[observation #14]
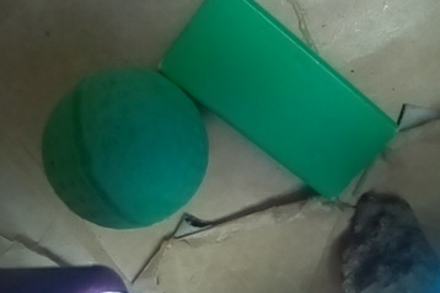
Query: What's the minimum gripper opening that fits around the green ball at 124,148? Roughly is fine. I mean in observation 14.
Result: 38 mm
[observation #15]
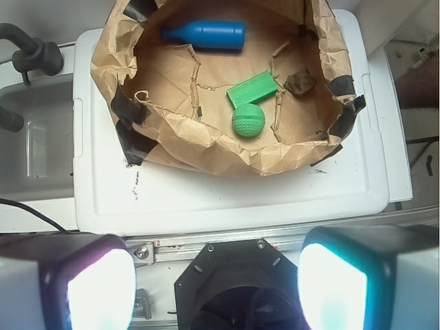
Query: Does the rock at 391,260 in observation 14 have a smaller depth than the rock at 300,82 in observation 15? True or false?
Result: true
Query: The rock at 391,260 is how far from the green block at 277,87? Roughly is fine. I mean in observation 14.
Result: 62 mm
